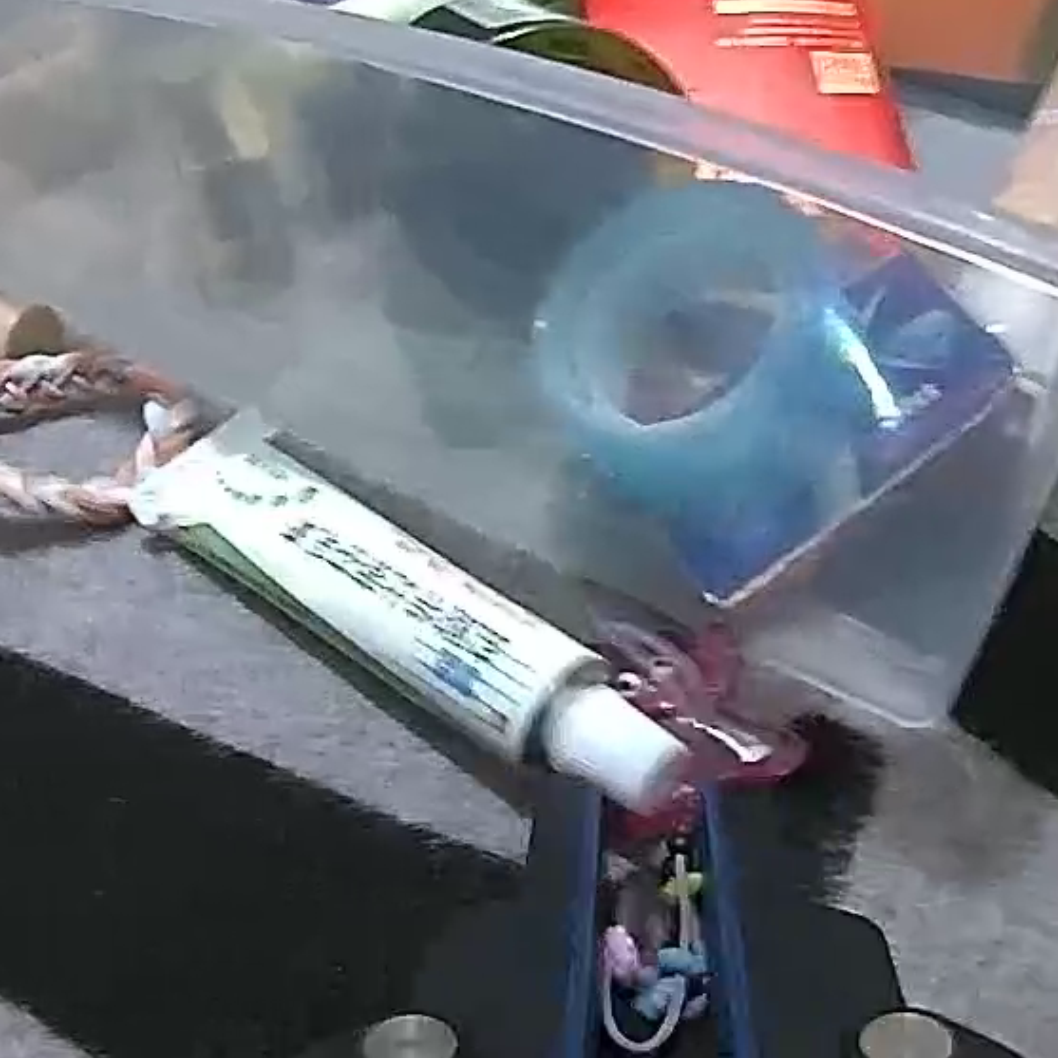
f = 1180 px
gripper opening for the white tube @ (388, 601): 0.015 m
camera-to-white tube @ (388, 601) distance: 0.133 m
